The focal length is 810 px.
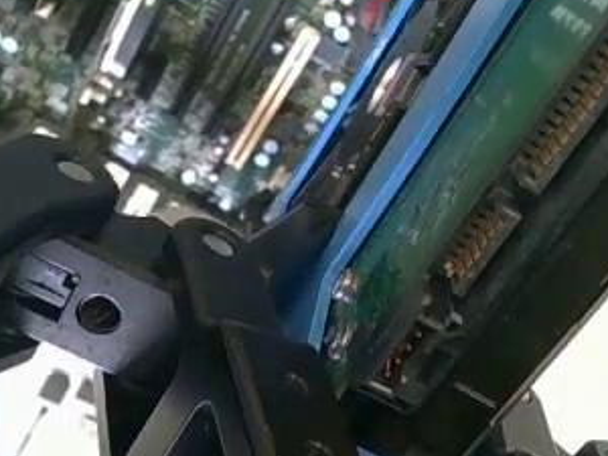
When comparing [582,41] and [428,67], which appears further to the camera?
[428,67]

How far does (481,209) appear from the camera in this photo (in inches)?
4.17

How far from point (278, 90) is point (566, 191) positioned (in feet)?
1.162

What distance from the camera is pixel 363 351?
0.379 feet

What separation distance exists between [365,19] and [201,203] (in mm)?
168

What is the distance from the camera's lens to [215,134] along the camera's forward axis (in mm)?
467

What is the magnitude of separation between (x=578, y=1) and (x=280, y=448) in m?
0.068

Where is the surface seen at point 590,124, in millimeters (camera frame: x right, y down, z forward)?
(35, -13, 99)

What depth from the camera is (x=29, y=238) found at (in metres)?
0.097

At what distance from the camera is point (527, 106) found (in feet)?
0.342

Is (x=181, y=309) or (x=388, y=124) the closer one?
(x=181, y=309)

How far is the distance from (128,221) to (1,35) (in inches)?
14.56

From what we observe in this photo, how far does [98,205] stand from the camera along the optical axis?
0.109 metres

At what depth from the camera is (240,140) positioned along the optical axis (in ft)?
1.501

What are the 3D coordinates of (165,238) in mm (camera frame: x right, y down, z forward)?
(-20, 2, 119)

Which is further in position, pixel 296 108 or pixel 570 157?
pixel 296 108

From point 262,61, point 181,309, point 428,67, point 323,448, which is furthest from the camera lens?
point 262,61

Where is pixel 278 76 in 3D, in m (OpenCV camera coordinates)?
(-0.013, -0.081, 0.439)

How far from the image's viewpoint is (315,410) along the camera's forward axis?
0.287 feet

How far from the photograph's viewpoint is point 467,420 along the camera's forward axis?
0.370ft

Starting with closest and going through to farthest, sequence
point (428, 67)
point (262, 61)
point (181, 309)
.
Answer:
1. point (181, 309)
2. point (428, 67)
3. point (262, 61)

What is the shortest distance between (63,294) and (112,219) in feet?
0.051
